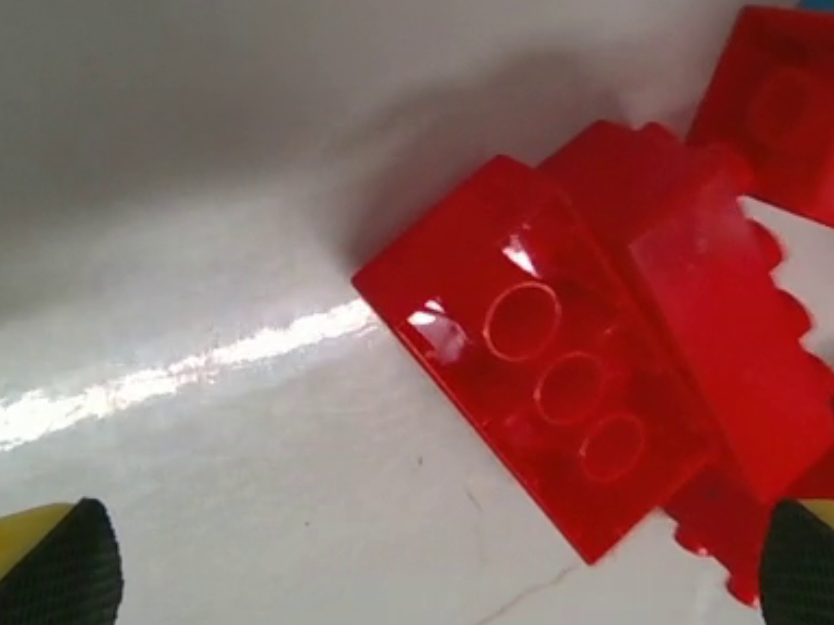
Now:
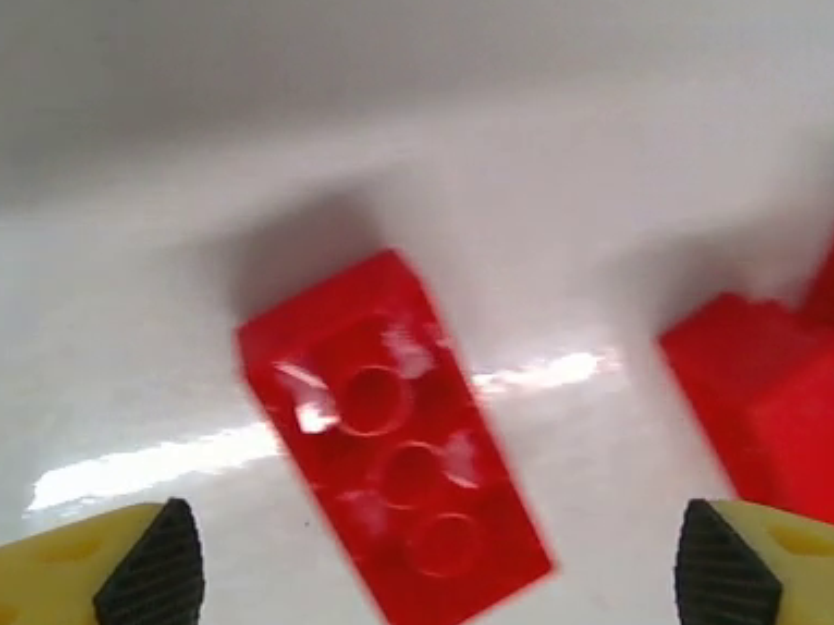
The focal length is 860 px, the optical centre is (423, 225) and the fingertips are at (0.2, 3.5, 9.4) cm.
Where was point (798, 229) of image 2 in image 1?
[681, 43]
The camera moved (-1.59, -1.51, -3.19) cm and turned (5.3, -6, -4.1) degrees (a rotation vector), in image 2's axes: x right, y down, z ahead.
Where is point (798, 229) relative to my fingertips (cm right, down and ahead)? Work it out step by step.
Same point in image 1: (681, 43)
Lens distortion: small
Without the rotation = (681, 43) rotated by (-5.3, 6, 4.1) degrees = (788, 142)
Disparity in y = 142 − 229 = -87 px
Pixels from centre = 142 − 225 = -83 px
Depth = (focal length × move down − pixels from centre × move ahead) / disparity = (860 × (-1.51) − (-83) × (-3.19)) / (-87) = (-1298.6 − 264.77) / (-87) = -1563.37 / (-87) = 18.0 cm
Right of the camera = (x − centre x) × depth / focal length = (798 − 423) × 18.0 / 860 = 7.8 cm
Down from the camera = (y − centre y) × depth / focal length = (229 − 225) × 18.0 / 860 = 0.1 cm
Offset = (right, down, depth) − fingertips = (7.8, 0.1, 18.0) − (0.2, 3.5, 9.4) = (7.6, -3.4, 8.6) cm
If I closed now, would that point be between the fingertips? no
